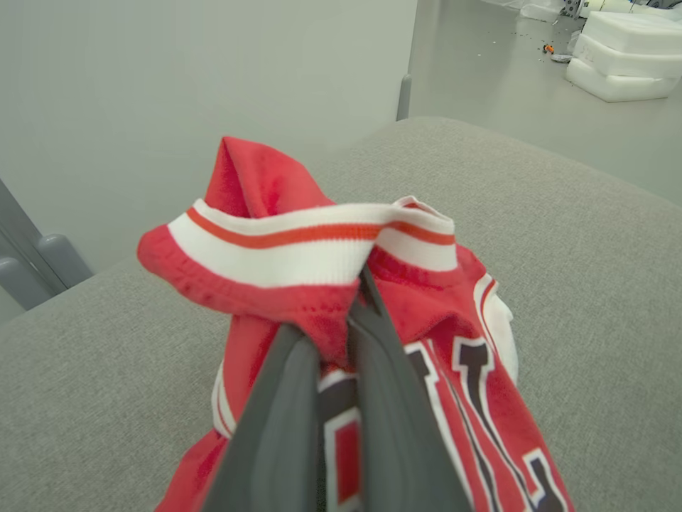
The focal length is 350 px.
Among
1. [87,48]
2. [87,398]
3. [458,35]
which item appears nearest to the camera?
[87,398]

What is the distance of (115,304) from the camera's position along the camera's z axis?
10.61 inches

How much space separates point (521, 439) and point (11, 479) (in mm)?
256

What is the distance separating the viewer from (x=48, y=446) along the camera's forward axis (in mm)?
189

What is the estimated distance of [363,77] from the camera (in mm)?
850

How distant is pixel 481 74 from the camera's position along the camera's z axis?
2387mm

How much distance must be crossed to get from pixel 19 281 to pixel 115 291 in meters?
0.357

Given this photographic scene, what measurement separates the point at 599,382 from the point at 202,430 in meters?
0.259

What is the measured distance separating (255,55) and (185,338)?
553 mm

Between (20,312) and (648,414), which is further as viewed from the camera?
(20,312)

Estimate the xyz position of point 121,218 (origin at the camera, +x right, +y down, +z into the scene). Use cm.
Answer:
(-37.5, -6.4, 57.0)

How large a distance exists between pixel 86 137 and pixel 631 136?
244.0cm

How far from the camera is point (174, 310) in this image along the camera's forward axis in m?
0.261

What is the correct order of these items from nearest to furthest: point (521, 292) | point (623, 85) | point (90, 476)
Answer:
point (90, 476), point (521, 292), point (623, 85)

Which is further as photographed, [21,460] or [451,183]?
[451,183]

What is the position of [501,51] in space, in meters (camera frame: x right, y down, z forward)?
(1.282, -1.636, 2.728)

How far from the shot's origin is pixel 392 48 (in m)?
0.882

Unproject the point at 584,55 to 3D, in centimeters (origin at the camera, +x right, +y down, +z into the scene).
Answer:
(154.3, -126.8, 215.3)

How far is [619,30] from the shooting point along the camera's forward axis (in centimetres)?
193.5

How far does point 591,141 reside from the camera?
182.5cm

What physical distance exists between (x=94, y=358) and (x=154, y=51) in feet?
1.495

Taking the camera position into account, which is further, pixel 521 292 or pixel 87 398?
pixel 521 292

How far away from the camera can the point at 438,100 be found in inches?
78.70
